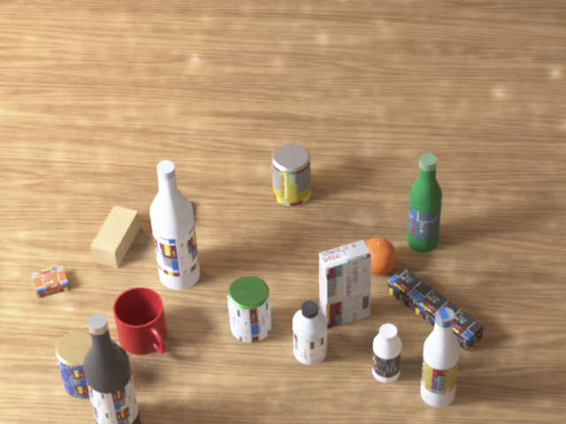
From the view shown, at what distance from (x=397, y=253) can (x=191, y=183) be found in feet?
1.448

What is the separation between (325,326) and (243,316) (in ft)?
0.484

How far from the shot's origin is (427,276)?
2776 mm

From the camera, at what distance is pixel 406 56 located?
3161 mm

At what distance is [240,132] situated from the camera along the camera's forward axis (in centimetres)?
303.0

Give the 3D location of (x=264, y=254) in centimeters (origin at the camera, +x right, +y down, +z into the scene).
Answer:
(-3.4, 8.2, 281.9)

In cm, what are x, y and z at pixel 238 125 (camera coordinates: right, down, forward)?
(-9.2, -17.7, 304.1)

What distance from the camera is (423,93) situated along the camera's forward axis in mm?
3088

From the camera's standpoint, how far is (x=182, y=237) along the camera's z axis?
2660mm

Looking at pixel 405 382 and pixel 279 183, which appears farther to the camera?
pixel 279 183

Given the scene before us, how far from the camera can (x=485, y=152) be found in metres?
2.975

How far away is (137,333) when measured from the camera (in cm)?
262.5

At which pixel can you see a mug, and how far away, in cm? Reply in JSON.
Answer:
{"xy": [141, 321], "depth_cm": 272.0}

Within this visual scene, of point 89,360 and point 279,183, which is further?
point 279,183

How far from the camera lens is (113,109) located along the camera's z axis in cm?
308.3

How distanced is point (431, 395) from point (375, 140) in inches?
25.27

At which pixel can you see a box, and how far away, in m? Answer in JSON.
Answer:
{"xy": [345, 283], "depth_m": 2.619}

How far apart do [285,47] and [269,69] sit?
2.96 inches

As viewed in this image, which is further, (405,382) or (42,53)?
(42,53)
